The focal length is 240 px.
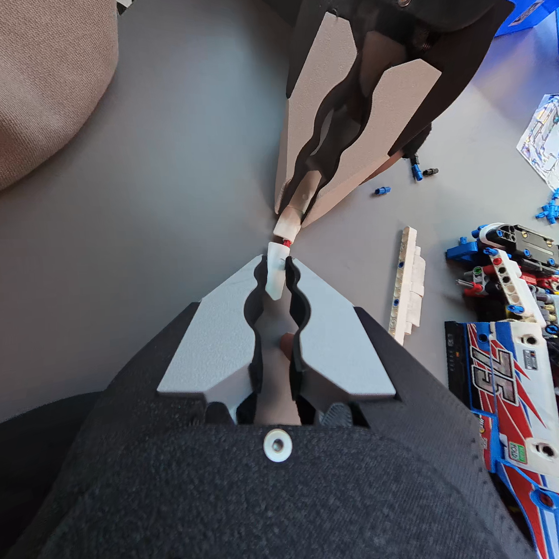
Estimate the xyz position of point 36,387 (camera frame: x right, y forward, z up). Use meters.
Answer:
(-0.110, 0.107, -0.049)

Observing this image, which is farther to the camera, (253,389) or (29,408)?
(29,408)

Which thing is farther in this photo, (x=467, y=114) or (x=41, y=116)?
(x=467, y=114)

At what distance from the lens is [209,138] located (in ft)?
0.527

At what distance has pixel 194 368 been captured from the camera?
0.069 meters

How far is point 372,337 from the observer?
0.080 metres

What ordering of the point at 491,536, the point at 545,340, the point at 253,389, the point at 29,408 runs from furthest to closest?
the point at 545,340
the point at 29,408
the point at 253,389
the point at 491,536

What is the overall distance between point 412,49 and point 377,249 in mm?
116

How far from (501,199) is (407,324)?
0.209 m

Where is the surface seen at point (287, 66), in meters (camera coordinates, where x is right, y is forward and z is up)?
(0.006, 0.197, 0.177)

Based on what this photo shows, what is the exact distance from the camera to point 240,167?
0.164 meters

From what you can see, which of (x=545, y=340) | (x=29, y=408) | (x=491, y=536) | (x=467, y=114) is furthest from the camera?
(x=467, y=114)

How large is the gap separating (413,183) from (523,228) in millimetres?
95

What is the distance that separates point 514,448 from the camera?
0.150 metres

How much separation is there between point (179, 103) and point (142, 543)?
8.08 inches

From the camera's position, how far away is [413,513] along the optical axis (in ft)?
0.135

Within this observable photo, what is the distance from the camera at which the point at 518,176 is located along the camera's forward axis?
0.281m

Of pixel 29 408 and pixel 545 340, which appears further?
pixel 545 340

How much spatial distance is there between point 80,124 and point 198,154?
61mm

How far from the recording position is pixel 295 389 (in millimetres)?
143

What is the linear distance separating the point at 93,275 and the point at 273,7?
26.2 centimetres

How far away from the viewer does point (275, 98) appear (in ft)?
0.611

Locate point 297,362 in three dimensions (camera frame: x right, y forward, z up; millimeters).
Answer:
(6, 74, -26)
